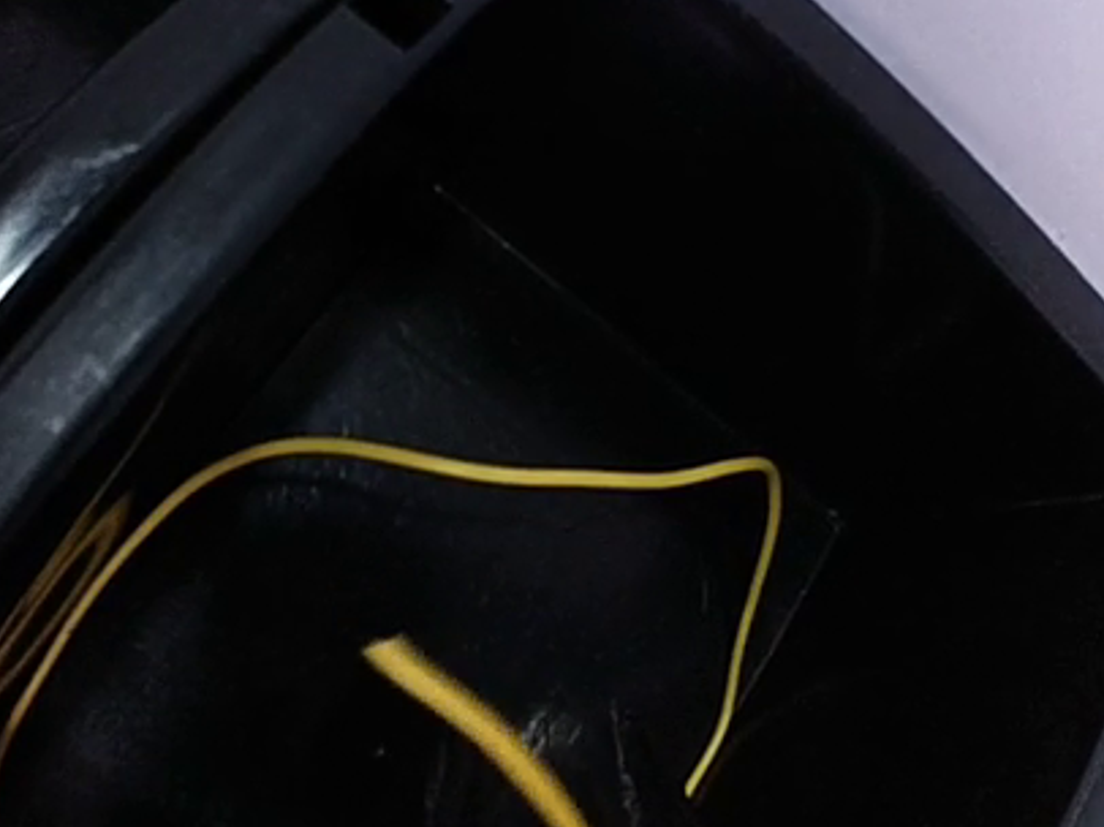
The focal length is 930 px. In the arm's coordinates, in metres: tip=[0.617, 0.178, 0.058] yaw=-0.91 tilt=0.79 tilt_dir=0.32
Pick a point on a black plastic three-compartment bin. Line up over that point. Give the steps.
Black plastic three-compartment bin: at (561, 191)
Going straight down, the gripper lands at: (438, 701)
Gap right in the image: about 0.011 m
Gap up in the image: about 0.071 m
Image right, in the arm's axes = (cos(yaw), sin(yaw)) = (cos(-0.91), sin(-0.91)) = (0.614, -0.790)
Image up, in the arm's axes = (-sin(yaw), cos(yaw)) = (0.790, 0.614)
Move = gap right * image right + gap up * image up = 0.011 * (0.614, -0.790) + 0.071 * (0.790, 0.614) = (0.063, 0.035) m
Goal = tip + move = (0.617, 0.178) + (0.063, 0.035) = (0.680, 0.213) m
Length of the move = sqrt(0.063^2 + 0.035^2) = 0.072 m
Lined up before moving (within 0.02 m)? 0.072 >= 0.02, so no
